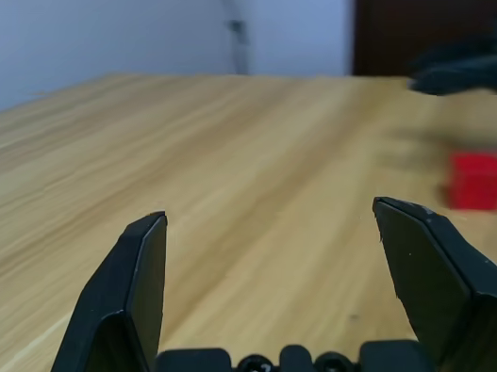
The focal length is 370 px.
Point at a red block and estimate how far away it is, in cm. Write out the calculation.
Pixel: (480, 174)
Edges: (477, 209), (481, 153)
Size in pixels = √((481 − 477)² + (209 − 153)²) = 56 px
True size ≈ 5.0 cm
Depth = focal length × true size / size in pixels = 370 × 5.0 / 56 = 33.0 cm
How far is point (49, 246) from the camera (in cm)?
36.2
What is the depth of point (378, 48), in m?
1.50
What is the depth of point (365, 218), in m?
0.34
